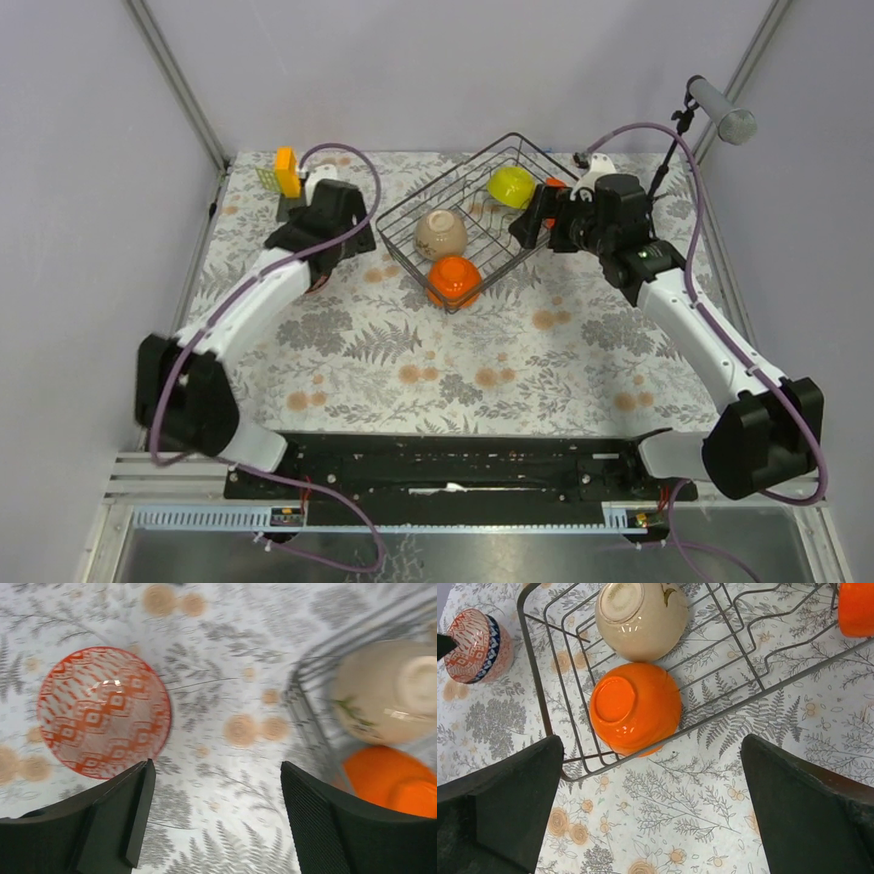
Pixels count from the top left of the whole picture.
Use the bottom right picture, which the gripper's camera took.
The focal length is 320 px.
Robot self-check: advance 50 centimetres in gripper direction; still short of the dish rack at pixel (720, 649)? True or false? false
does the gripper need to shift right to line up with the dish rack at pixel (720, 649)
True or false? true
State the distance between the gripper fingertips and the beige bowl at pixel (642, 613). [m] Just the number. 0.223
